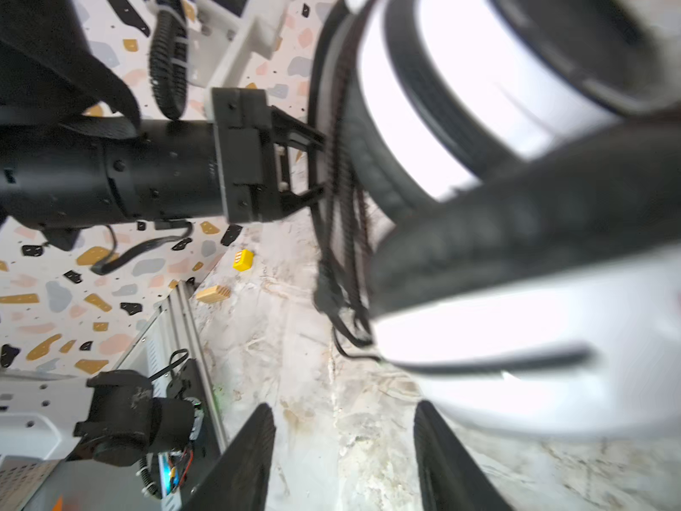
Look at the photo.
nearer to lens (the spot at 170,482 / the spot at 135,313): The spot at 170,482
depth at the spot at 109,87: 13.0 centimeters
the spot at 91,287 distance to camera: 57.0 centimeters
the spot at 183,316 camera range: 58.4 centimeters
